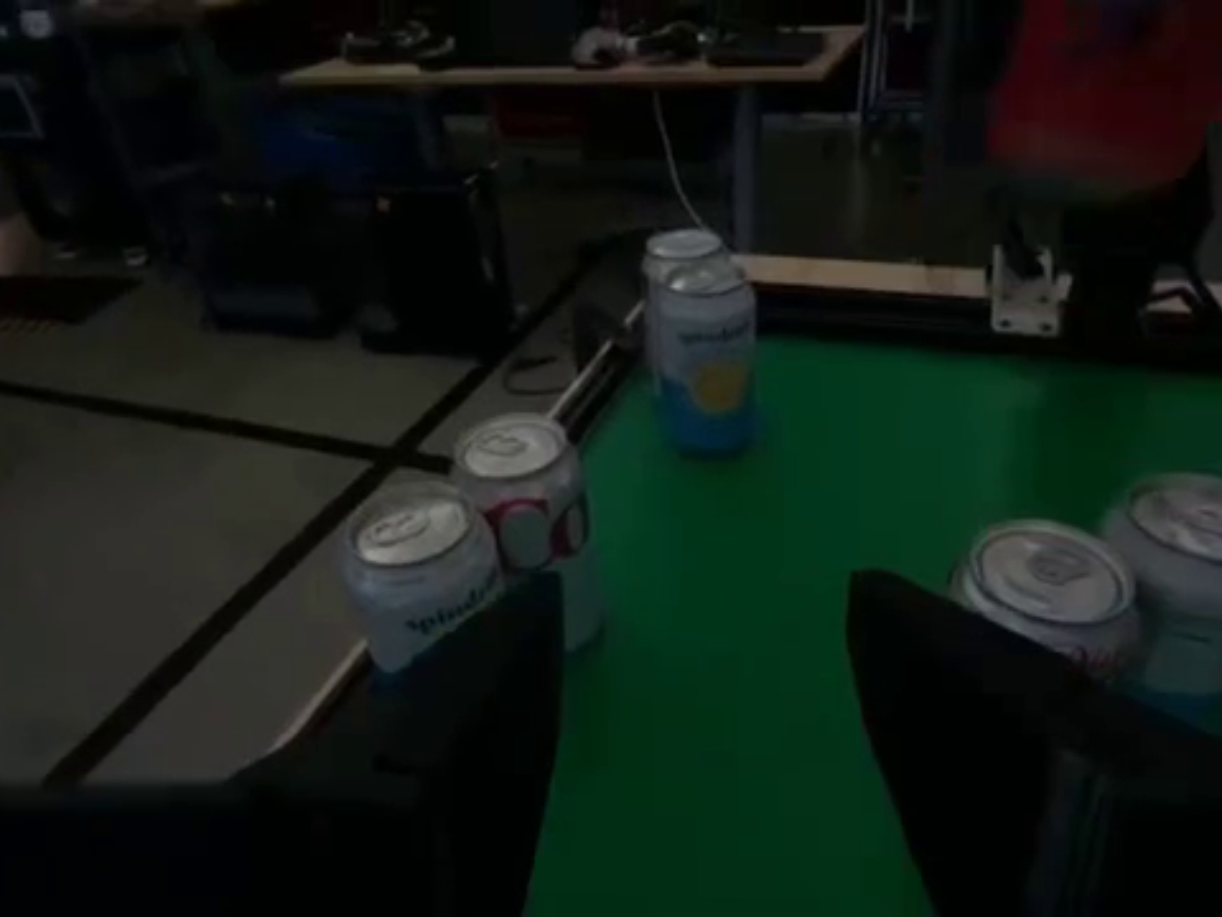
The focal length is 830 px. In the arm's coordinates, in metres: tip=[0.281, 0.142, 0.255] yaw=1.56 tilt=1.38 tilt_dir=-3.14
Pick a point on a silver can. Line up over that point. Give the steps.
Silver can: pixel (1042, 576)
Going straight down, the gripper lands: below the picture
Gap right in the picture ≈ 0.130 m
Gap up in the picture ≈ 0.145 m
Picture right, in the arm's axes = (cos(yaw), sin(yaw)) = (cos(1.56), sin(1.56)) = (0.011, 1.000)
Picture up, in the arm's axes = (-sin(yaw), cos(yaw)) = (-1.000, 0.011)
Move = gap right × picture right + gap up × picture up = 0.130 × (0.011, 1.000) + 0.145 × (-1.000, 0.011) = (-0.144, 0.132) m
Goal = tip + move = (0.281, 0.142) + (-0.144, 0.132) = (0.137, 0.274) m
Length of the move = √((-0.144)² + 0.132²) = 0.195 m
Lined up before the move (within 0.02 m)? 0.195 ≥ 0.02, so no
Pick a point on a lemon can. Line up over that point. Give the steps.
Lemon can: pixel (709, 304)
Going straight down, the gripper lands: below the picture
Gap right in the picture ≈ 0.036 m
Gap up in the picture ≈ 0.420 m
Picture right, in the arm's axes = (cos(yaw), sin(yaw)) = (cos(1.56), sin(1.56)) = (0.011, 1.000)
Picture up, in the arm's axes = (-sin(yaw), cos(yaw)) = (-1.000, 0.011)
Move = gap right × picture right + gap up × picture up = 0.036 × (0.011, 1.000) + 0.420 × (-1.000, 0.011) = (-0.420, 0.041) m
Goal = tip + move = (0.281, 0.142) + (-0.420, 0.041) = (-0.139, 0.183) m
Length of the move = √((-0.420)² + 0.041²) = 0.422 m
Lined up before the move (within 0.02 m)? 0.422 ≥ 0.02, so no
